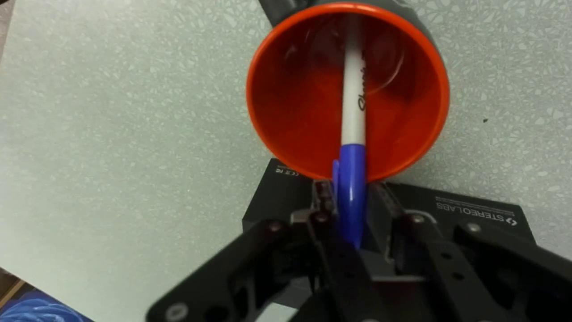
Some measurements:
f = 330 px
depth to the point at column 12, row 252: 56.2cm.
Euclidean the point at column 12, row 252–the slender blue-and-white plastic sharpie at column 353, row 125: 66.5cm.
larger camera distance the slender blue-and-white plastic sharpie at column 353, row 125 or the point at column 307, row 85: The point at column 307, row 85.
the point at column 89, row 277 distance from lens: 55.2cm.
